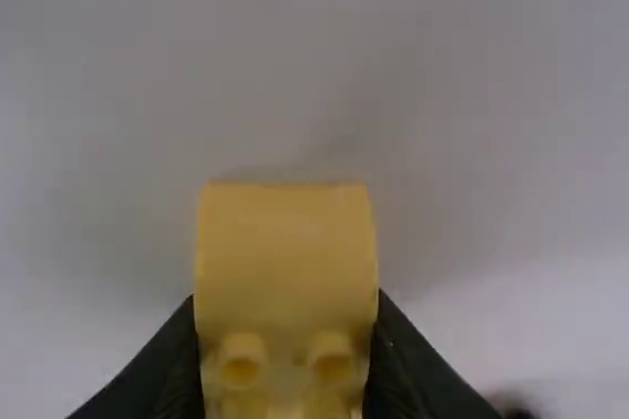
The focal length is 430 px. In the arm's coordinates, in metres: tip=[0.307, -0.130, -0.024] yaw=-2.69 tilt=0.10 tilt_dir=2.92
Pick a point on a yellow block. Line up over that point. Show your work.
Yellow block: pixel (286, 258)
Spot straight below the gripper: (286, 314)
Gap right in the picture: about -0.001 m
Gap up in the picture: about 0.026 m
Picture right, in the arm's axes = (cos(yaw), sin(yaw)) = (cos(-2.69), sin(-2.69)) = (-0.900, -0.436)
Picture up, in the arm's axes = (-sin(yaw), cos(yaw)) = (0.436, -0.900)
Move = gap right * picture right + gap up * picture up = -0.001 * (-0.900, -0.436) + 0.026 * (0.436, -0.900) = (0.012, -0.023) m
Target = tip + move = (0.307, -0.130) + (0.012, -0.023) = (0.319, -0.153) m
Length of the move = sqrt(0.012^2 + (-0.023)^2) = 0.026 m
Lined up to begin with (within 0.02 m)? 0.026 >= 0.02, so no
